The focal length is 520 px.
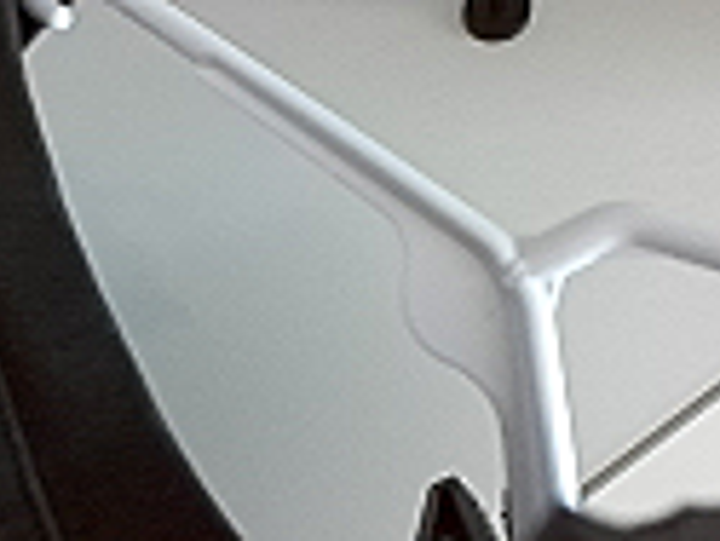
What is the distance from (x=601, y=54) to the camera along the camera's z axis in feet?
0.943

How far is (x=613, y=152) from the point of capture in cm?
27.8

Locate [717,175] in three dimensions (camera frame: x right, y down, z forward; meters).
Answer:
(0.193, -0.051, 0.270)

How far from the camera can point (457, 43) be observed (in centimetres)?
29.7

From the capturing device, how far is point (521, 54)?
0.293 meters

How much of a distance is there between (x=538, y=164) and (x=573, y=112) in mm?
36

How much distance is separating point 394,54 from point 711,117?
0.589ft

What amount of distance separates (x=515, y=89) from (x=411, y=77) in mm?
59

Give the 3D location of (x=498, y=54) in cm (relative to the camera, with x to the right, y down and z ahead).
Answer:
(7.9, -12.3, 29.4)

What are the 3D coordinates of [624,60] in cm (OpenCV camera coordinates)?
(14.9, -11.8, 28.6)

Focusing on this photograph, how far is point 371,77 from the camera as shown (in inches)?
11.98

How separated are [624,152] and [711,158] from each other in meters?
0.046

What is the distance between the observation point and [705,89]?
0.914ft

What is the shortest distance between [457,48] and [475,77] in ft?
0.065

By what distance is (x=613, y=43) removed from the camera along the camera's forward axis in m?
0.288

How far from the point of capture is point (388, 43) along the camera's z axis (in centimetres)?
30.3

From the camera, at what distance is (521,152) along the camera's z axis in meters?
0.285
